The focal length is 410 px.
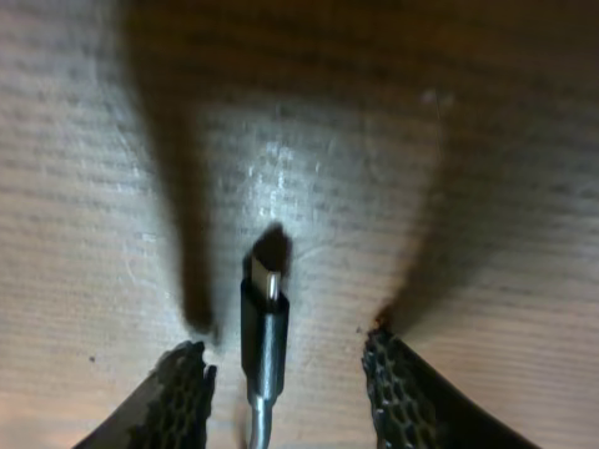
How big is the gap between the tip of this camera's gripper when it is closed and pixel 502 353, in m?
0.055

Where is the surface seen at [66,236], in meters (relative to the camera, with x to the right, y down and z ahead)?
(-0.041, 0.002, 0.068)

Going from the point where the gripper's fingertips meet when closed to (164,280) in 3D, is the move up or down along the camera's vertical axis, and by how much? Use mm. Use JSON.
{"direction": "up", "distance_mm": 24}

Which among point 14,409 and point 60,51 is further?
point 14,409

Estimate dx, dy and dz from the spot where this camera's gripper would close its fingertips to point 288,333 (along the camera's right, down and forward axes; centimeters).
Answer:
(0.4, -1.0, -0.3)

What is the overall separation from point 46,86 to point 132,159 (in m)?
0.014

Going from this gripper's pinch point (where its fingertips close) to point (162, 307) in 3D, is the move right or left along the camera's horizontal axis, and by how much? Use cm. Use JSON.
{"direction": "left", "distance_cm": 2.2}

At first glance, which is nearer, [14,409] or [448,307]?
[448,307]

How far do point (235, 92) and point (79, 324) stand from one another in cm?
7.0

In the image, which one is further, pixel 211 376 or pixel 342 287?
pixel 211 376

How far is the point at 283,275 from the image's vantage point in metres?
0.076

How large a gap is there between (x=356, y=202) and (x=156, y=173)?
30 mm

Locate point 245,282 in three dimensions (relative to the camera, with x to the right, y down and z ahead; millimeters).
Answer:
(-10, 11, 77)

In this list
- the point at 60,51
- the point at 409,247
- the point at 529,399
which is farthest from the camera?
the point at 529,399

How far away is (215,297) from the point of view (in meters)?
0.081

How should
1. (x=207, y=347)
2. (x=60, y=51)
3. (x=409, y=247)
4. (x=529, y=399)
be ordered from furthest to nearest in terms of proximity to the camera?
(x=529, y=399) > (x=207, y=347) > (x=409, y=247) > (x=60, y=51)

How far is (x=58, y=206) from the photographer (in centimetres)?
6.3

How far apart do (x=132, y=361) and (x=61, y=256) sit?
42 millimetres

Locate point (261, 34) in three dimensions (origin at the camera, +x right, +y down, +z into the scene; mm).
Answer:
(-4, -22, 45)

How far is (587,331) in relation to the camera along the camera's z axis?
9.3cm

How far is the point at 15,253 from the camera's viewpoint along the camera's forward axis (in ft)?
0.233

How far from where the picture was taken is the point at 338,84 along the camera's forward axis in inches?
1.97

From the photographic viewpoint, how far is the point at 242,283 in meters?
0.078

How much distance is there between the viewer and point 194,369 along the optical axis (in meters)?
0.088

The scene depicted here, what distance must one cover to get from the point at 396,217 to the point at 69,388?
0.355ft

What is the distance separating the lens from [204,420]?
0.302ft

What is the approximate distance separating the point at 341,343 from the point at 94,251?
0.189 ft
